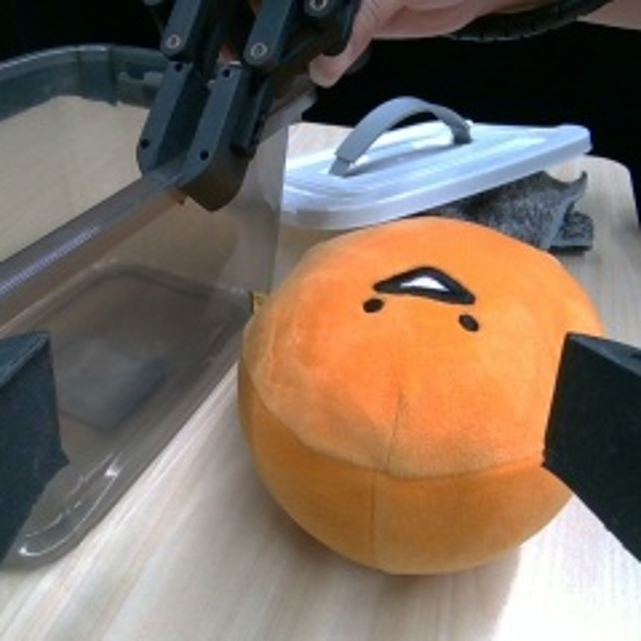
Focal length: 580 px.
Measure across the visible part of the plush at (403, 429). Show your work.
True size ≈ 11.7 cm
Edges: (377, 570), (445, 216)
Size in the image = √((445 − 377)² + (570 − 216)²) = 360 px
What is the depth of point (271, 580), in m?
0.208
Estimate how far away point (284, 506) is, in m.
0.187
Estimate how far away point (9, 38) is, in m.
1.445
